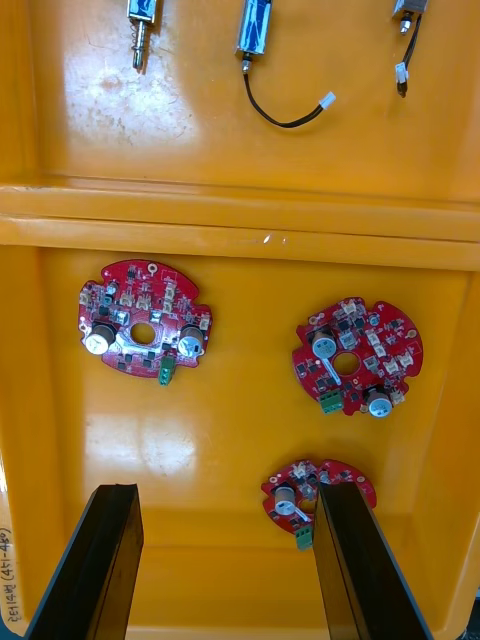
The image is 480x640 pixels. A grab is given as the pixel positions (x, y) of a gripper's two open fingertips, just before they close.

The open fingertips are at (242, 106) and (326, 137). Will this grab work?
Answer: No

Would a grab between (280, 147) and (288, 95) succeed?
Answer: Yes

